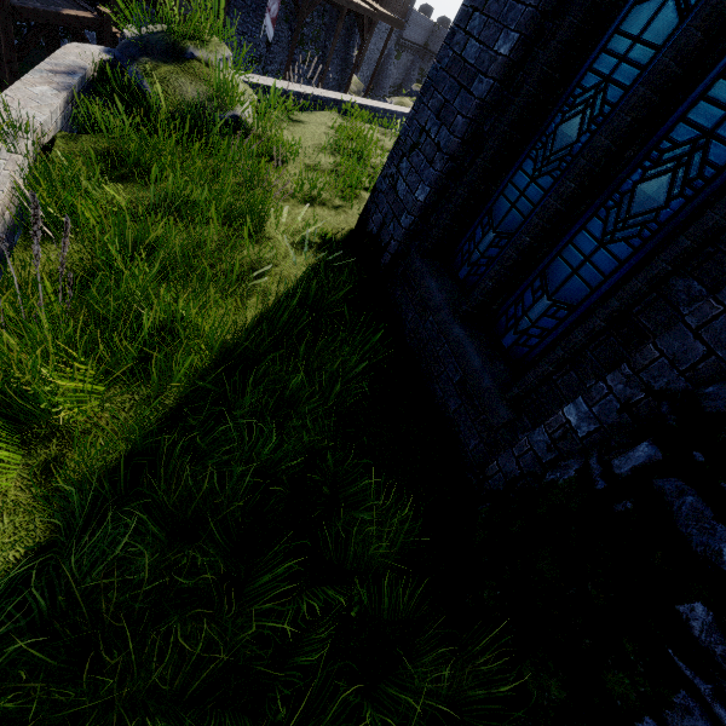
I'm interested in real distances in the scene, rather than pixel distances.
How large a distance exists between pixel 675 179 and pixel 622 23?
4.63ft

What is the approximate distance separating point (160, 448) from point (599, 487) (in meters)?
2.84

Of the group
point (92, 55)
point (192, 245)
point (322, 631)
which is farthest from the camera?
point (92, 55)

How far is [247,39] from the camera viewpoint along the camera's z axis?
19740mm

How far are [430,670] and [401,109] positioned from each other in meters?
17.3

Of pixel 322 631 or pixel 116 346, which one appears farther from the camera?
pixel 116 346

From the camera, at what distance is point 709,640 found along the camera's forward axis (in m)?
1.73

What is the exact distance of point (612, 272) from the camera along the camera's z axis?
9.26 ft

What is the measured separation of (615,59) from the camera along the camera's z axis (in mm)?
2878

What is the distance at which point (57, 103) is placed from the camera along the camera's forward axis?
516cm

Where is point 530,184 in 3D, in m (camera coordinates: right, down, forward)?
(1.55, -1.65, 3.49)

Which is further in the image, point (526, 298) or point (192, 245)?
point (192, 245)

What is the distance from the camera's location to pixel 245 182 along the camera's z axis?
5.57m

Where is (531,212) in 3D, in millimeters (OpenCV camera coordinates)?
(1543, -1378, 3463)

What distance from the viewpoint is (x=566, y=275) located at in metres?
3.14

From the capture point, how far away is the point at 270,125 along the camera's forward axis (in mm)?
6844

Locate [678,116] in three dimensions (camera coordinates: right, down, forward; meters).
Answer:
(2.11, -1.65, 2.50)

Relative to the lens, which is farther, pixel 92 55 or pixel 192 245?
pixel 92 55

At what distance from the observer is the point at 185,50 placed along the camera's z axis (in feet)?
20.9

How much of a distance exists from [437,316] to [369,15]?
1146 inches

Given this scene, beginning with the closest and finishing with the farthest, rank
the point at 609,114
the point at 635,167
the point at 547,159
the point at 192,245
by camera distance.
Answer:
the point at 635,167 < the point at 609,114 < the point at 547,159 < the point at 192,245

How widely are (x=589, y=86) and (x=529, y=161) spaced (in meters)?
0.67

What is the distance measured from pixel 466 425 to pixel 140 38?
7.80 meters
